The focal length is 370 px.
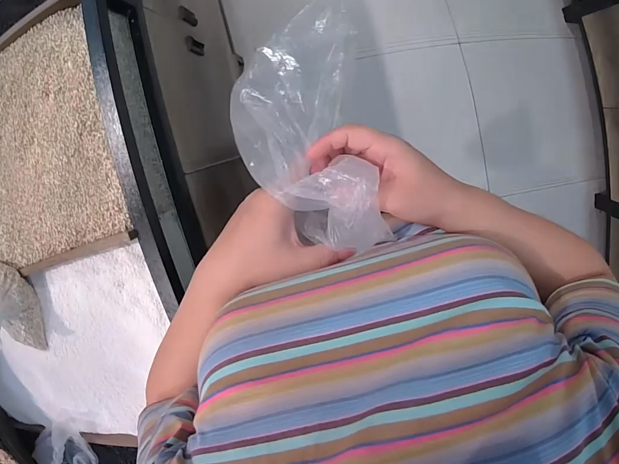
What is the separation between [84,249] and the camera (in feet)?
1.600

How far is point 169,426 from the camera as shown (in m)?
0.246

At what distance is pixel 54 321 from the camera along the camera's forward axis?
0.528m

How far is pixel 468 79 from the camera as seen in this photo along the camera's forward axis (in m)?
1.134

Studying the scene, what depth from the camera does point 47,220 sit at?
1.555 feet

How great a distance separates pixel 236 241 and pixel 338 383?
15.6 centimetres

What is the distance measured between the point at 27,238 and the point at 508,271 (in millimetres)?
664

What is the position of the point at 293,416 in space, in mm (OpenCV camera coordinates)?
(-8, 104, 187)

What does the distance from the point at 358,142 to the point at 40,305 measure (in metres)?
0.610

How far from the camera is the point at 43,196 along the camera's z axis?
461 mm

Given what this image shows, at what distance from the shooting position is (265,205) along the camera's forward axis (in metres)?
0.301

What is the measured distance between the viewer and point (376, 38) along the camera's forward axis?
3.748ft

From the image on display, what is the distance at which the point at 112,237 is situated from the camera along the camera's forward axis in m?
0.493

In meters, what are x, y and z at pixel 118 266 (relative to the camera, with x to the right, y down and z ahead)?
(-0.304, 0.052, 0.521)

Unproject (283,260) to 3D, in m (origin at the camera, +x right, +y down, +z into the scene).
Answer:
(-0.021, 0.023, 0.300)

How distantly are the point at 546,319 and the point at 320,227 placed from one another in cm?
20.1
